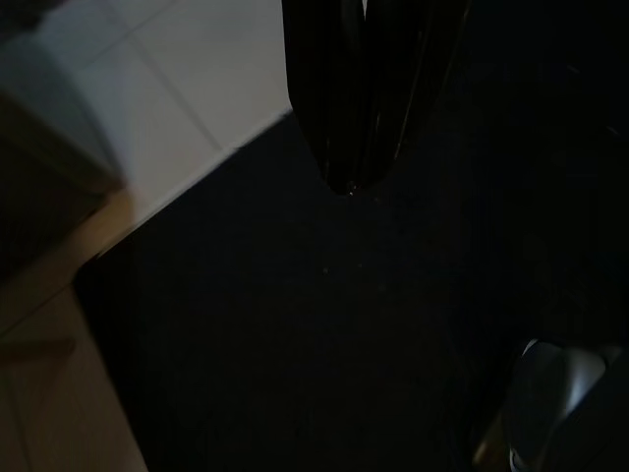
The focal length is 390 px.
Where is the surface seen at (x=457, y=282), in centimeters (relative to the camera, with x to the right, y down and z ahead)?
(20.5, 5.9, 56.2)

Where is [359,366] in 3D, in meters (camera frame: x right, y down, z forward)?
(0.063, 0.179, 0.560)

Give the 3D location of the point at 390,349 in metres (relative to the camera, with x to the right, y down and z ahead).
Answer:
(0.108, 0.154, 0.558)

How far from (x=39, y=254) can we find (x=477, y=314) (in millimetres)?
867

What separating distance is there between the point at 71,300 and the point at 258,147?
0.476 m

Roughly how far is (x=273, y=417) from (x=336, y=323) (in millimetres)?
162

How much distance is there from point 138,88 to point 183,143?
23.5 cm

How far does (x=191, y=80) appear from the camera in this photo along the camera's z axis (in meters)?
0.878

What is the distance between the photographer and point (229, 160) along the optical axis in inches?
29.59

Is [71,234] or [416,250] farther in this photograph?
[71,234]

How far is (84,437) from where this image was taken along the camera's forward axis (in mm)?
622

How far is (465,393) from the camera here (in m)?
0.512

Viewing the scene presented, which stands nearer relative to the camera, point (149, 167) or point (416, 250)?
point (416, 250)

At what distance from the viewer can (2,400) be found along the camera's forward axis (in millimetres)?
705

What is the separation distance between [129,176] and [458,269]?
0.677m

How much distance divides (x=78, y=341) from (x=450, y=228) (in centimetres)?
68.7

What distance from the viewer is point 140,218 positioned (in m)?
0.774

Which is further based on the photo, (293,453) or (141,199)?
(141,199)

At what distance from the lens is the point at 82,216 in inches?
32.10

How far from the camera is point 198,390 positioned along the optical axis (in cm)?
59.7

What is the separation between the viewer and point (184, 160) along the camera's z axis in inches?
31.16
